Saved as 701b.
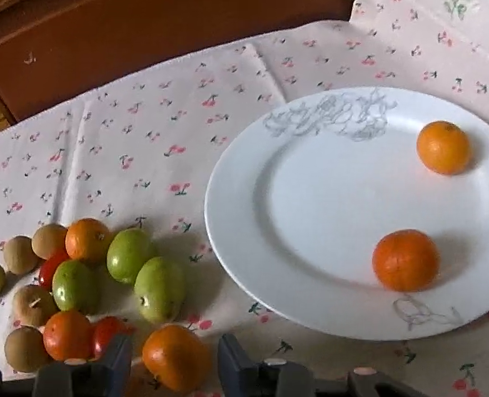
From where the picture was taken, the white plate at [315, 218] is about twenty-four centimetres away.
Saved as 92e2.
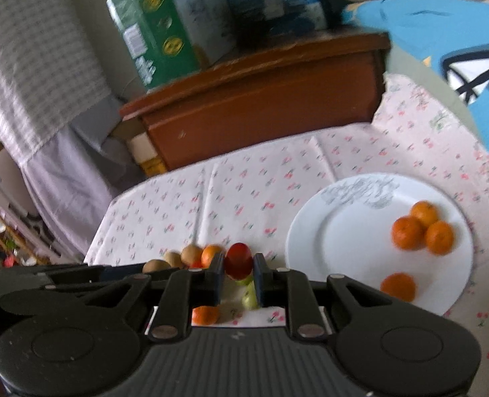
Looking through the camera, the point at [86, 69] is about fifty-three centimetres away.
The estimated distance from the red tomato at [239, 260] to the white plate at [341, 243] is sixteen centimetres.
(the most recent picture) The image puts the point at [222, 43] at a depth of forty-seven centimetres.
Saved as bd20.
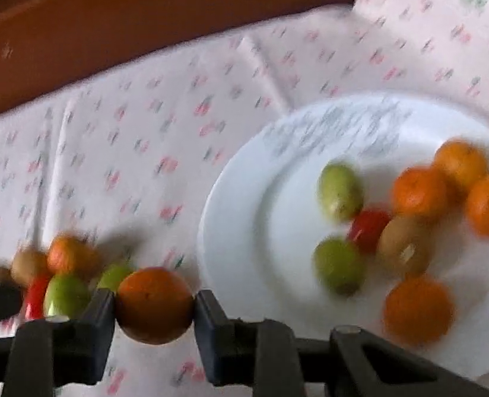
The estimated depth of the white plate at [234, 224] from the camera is twenty-six centimetres.
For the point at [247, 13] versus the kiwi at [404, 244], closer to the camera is the kiwi at [404, 244].
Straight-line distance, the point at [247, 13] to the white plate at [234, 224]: twenty-five centimetres.
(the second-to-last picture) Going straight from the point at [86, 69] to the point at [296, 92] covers fifty-nine centimetres.
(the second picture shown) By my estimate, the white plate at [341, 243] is twenty-five centimetres from the camera.
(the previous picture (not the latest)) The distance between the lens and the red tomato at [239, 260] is thirteen centimetres.
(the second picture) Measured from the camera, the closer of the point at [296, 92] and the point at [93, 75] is the point at [296, 92].
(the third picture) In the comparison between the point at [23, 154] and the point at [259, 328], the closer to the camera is the point at [259, 328].
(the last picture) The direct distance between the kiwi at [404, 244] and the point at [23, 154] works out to thirty-four centimetres.
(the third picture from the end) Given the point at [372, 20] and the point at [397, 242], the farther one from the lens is the point at [372, 20].
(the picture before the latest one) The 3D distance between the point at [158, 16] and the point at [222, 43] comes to twenty centimetres.
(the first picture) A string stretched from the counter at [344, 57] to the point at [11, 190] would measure thirty-five centimetres.
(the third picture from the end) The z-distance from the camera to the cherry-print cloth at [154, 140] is thirty-five centimetres.
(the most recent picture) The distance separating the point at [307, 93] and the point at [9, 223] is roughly twenty-six centimetres.
